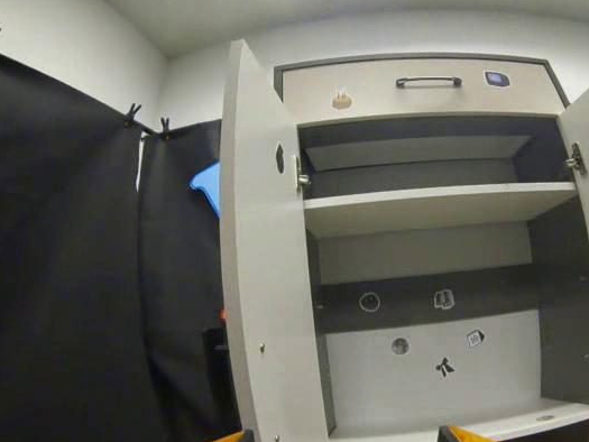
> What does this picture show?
It shows a pale cabinet with its doors open and a closed drawer above, next to black fabric hanging along the left side, with bits of orange at the bottom edge.
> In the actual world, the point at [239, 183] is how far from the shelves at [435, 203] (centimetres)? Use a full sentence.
The actual distance between the point at [239, 183] and the shelves at [435, 203] is close to 37.8 cm.
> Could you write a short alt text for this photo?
An open, empty pale cabinet decorated with small stickers, standing beside black curtains in a white-walled room.
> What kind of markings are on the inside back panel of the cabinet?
Several small black, white and grey stickers or cut-out pictures are scattered across it.
